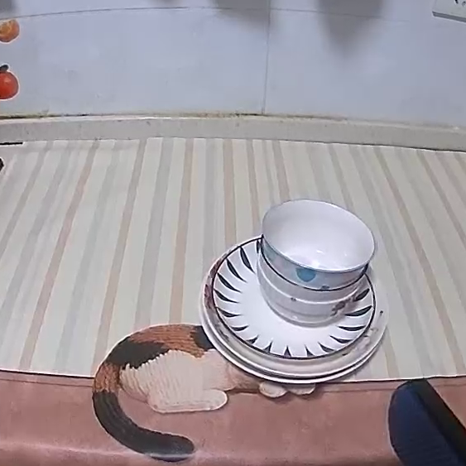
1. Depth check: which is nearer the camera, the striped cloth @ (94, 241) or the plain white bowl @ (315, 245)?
plain white bowl
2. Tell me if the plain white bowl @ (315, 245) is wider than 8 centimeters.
Yes
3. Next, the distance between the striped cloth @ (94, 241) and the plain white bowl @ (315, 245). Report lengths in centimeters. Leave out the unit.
29.2
